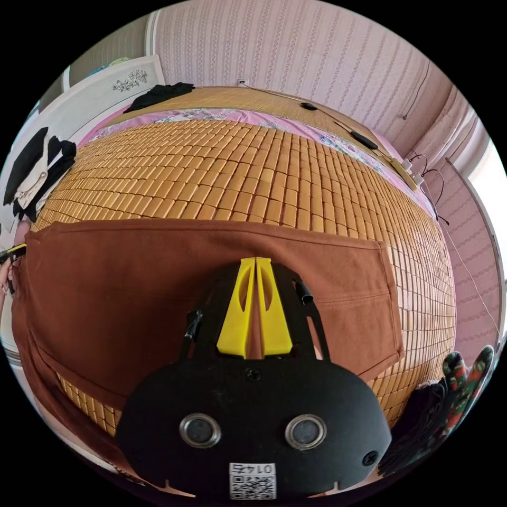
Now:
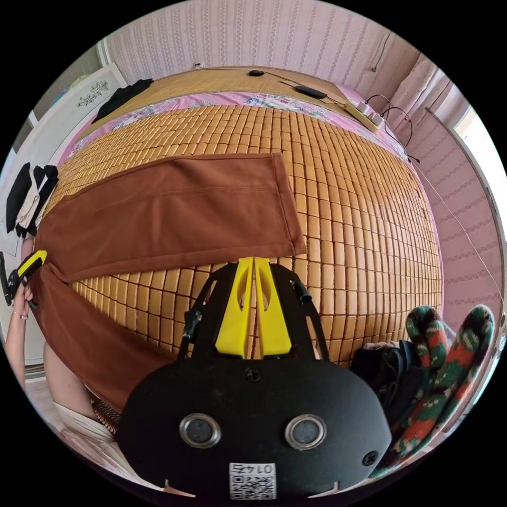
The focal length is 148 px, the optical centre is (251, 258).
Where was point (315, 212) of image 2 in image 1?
[404, 282]
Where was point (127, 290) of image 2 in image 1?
hidden
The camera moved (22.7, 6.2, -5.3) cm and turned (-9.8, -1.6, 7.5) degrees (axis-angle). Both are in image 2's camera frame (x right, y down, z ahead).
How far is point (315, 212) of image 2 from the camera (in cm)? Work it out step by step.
Match in image 1: (404, 282)
Lens distortion: too large to triangulate
Estimated depth ≈ 26.7 cm
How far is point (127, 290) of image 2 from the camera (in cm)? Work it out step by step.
Match in image 1: hidden, so can't triangulate
Estimated depth ≈ 21.6 cm
